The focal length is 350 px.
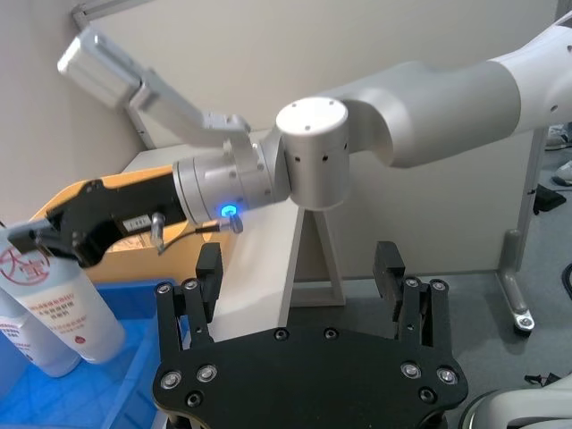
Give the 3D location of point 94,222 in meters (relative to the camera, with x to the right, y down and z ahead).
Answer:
(-0.150, 0.005, 0.275)

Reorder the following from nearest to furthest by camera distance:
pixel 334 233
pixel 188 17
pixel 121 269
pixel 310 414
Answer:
pixel 310 414
pixel 121 269
pixel 188 17
pixel 334 233

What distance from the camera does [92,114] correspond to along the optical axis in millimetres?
866

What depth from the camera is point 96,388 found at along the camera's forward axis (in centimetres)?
45.6

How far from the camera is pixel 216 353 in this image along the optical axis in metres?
0.124

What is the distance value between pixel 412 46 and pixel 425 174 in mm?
334

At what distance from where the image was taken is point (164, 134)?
0.982 meters

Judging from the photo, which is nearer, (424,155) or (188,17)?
(424,155)

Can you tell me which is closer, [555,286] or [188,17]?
[188,17]

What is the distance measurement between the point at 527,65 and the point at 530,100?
0.029 meters

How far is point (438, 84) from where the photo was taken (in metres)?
0.294

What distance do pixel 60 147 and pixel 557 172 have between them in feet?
6.309

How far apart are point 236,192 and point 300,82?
623 mm

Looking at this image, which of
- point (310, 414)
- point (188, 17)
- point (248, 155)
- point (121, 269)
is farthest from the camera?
point (188, 17)

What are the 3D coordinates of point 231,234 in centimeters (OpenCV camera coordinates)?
(-9.0, 3.2, 58.7)

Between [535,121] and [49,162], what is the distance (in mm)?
870

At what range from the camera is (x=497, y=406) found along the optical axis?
1.827 feet

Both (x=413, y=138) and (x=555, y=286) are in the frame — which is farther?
(x=555, y=286)

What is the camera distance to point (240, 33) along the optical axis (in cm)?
77.2

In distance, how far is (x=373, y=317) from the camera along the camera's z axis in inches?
48.76

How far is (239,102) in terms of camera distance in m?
0.874

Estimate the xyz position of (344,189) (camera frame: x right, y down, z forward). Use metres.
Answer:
(0.050, -0.022, 0.300)

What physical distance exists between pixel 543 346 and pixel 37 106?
146.4cm
